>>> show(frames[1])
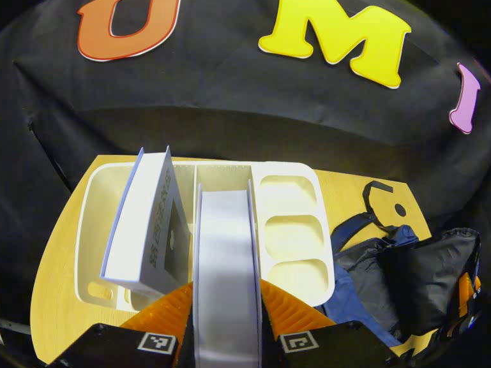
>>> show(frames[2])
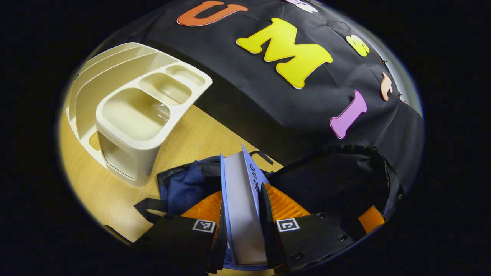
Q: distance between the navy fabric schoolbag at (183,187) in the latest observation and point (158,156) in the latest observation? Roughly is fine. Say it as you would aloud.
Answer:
Ten centimetres.
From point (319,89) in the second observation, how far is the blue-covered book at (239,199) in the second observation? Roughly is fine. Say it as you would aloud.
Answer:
Fifty-two centimetres.
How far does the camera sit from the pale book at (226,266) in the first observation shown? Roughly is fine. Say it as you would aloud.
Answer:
Twelve centimetres.
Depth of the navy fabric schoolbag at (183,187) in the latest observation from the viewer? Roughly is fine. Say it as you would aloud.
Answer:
Eighteen centimetres.
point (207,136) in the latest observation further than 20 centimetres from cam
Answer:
Yes.
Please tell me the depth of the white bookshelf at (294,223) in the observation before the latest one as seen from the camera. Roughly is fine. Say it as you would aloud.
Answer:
Twenty-eight centimetres.
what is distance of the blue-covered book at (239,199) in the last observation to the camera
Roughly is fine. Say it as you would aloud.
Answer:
Eleven centimetres.
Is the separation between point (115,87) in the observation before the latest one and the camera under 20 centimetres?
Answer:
No.
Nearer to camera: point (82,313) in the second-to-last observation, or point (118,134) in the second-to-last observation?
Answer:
Point (82,313) in the second-to-last observation.
